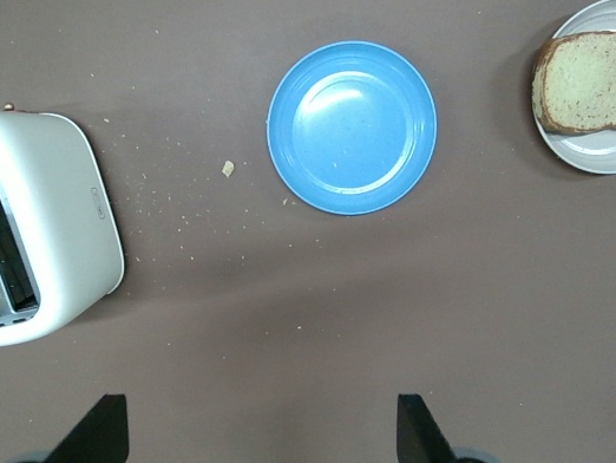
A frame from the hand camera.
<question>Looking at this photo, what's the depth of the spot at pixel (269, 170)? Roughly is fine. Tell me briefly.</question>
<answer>The spot at pixel (269, 170) sits 57 centimeters from the camera.</answer>
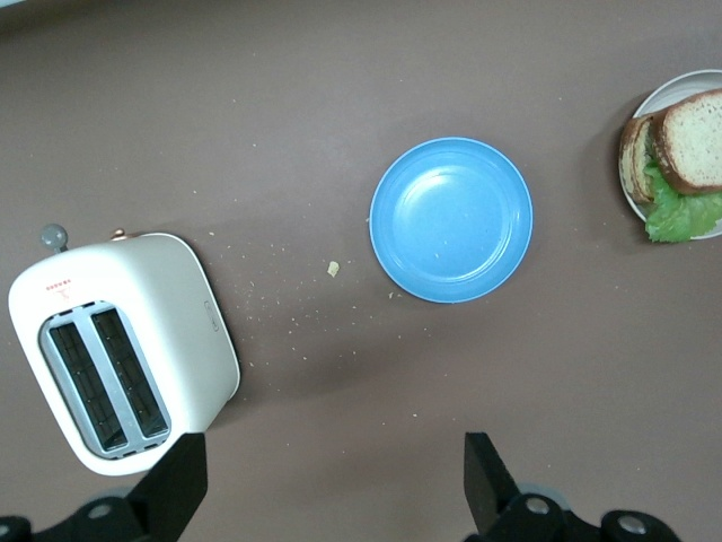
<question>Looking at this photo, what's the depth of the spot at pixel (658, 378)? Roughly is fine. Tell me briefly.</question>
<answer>The spot at pixel (658, 378) sits 59 centimeters from the camera.</answer>
